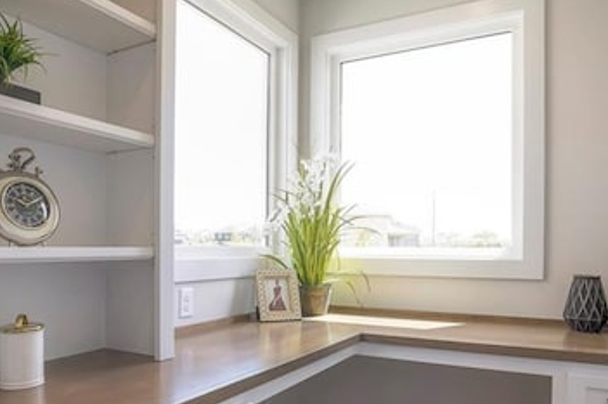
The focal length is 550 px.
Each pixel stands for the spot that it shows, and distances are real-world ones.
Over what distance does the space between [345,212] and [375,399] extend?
0.89m

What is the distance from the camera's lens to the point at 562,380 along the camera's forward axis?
1662mm

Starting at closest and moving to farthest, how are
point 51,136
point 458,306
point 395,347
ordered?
point 51,136
point 395,347
point 458,306

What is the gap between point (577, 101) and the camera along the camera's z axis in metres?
2.23

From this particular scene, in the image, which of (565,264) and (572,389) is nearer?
(572,389)

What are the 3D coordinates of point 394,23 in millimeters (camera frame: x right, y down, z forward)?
(415, -817, 2600)

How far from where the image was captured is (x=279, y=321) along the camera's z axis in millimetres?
2250

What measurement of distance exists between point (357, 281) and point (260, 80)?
3.51ft

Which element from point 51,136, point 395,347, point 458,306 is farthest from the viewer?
point 458,306

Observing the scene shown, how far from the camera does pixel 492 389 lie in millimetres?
2272

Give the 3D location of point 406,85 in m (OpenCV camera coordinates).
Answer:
(0.49, -0.55, 2.66)

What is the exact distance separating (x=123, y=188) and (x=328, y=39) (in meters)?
1.51

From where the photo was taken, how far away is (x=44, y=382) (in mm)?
1276

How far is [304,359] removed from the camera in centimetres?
160

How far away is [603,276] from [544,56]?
915 mm

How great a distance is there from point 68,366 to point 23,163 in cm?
54

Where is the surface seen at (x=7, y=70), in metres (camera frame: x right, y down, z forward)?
(-0.66, -0.29, 1.25)

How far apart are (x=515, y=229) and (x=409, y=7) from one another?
111 cm

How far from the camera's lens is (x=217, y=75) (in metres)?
2.37

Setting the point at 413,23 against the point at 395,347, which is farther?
the point at 413,23

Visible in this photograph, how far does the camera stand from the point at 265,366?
1.45 metres

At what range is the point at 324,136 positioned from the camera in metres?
2.75
